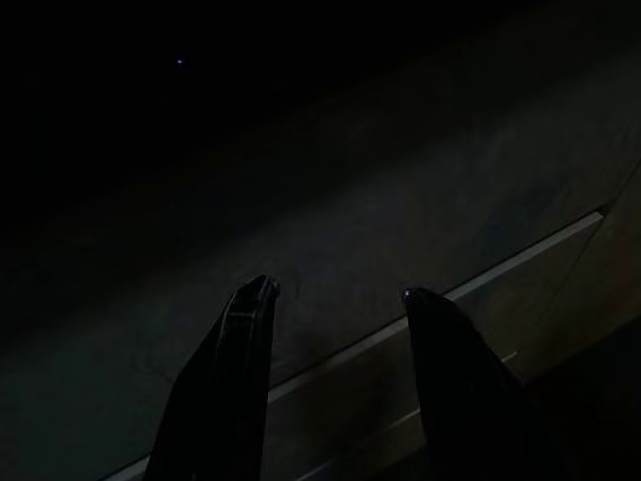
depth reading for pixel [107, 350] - 15.7 cm
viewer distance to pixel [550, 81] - 17.8 cm
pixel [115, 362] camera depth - 16.4 cm
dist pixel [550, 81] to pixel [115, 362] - 20.0 cm
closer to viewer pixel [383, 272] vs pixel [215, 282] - pixel [215, 282]
